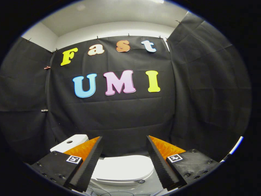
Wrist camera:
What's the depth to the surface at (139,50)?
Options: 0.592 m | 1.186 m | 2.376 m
1.186 m
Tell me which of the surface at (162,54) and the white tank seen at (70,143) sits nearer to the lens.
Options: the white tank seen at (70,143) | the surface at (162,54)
the white tank seen at (70,143)
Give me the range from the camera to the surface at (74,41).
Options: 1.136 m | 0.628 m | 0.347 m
1.136 m
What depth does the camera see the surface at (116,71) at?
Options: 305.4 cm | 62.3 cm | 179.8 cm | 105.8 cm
105.8 cm
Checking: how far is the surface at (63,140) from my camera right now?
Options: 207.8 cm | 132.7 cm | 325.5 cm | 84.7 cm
84.7 cm
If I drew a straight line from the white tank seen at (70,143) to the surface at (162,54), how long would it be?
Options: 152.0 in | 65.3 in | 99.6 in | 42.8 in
65.3 in
